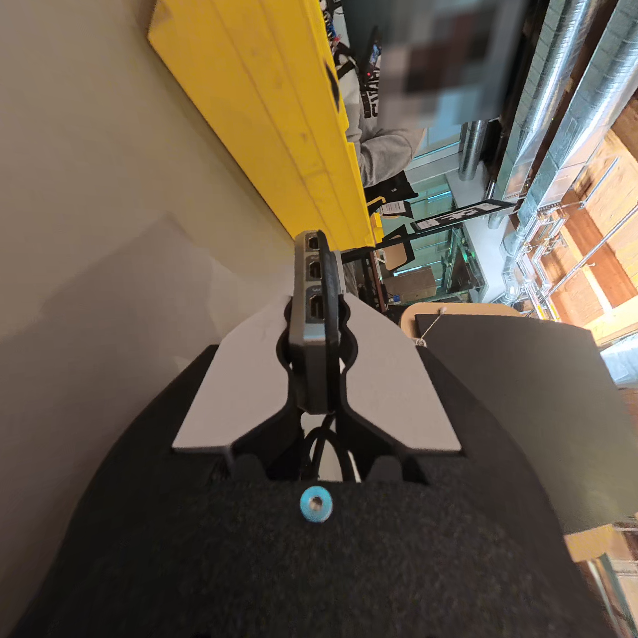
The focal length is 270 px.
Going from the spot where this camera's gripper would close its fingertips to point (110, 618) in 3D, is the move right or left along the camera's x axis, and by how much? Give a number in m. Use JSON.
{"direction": "left", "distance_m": 0.028}

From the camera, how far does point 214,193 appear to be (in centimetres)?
21.0

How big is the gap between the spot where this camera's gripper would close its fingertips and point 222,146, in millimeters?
192

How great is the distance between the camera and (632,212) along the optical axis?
248.7 centimetres

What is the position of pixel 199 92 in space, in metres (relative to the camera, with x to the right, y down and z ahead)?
(-0.088, -0.168, 0.198)

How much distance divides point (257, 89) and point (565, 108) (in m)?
4.81

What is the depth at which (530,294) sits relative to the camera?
14.290 feet

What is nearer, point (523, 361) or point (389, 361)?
point (389, 361)

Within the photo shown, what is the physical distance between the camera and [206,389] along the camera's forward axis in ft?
0.25

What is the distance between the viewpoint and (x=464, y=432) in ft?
0.22

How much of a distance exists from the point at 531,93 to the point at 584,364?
166.55 inches

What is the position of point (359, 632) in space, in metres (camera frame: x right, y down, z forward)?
(0.006, 0.043, 0.036)

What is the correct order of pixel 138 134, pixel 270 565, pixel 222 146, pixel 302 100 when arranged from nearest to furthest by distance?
pixel 270 565, pixel 138 134, pixel 302 100, pixel 222 146

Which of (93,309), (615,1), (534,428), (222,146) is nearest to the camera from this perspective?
(93,309)

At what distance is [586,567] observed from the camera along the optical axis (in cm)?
457.1

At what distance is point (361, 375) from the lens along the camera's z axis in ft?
0.27

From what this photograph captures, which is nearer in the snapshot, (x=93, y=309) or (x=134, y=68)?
(x=93, y=309)

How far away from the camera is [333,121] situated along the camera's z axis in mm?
215

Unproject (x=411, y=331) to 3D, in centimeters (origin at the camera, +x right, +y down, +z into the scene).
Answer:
(13.9, 1.9, 40.3)

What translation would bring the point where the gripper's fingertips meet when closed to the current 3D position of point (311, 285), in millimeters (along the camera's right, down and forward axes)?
(-3, -4, -33)

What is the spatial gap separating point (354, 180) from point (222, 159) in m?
0.12

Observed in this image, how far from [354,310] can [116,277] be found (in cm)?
10.7

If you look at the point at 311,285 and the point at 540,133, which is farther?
the point at 540,133

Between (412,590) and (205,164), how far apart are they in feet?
0.82

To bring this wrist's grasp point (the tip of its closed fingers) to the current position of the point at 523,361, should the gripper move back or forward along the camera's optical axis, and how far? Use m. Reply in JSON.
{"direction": "forward", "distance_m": 0.276}

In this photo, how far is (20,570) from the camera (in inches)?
2.96

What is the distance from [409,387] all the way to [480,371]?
14.87 inches
